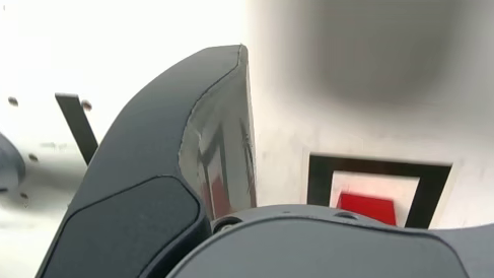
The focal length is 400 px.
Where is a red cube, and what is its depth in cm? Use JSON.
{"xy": [367, 205], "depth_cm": 30.5}
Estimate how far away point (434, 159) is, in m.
0.271
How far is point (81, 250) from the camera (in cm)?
6.4
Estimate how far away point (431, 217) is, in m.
0.308
